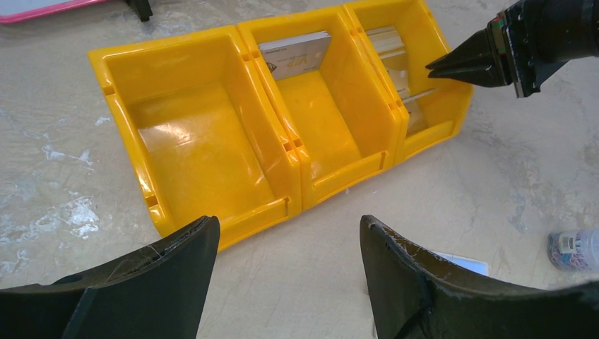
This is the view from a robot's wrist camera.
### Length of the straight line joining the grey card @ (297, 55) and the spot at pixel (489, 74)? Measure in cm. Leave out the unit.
19.1

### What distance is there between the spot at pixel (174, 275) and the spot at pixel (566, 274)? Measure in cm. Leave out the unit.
55.4

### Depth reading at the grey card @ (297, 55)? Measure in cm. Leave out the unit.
33.0

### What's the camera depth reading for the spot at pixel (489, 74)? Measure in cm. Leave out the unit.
28.3

